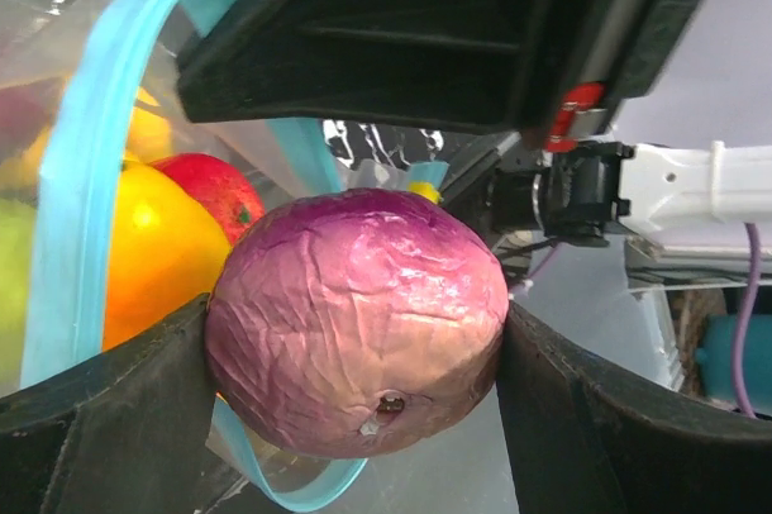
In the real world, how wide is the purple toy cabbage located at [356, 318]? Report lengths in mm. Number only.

65

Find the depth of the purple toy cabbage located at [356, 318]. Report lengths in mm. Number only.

107

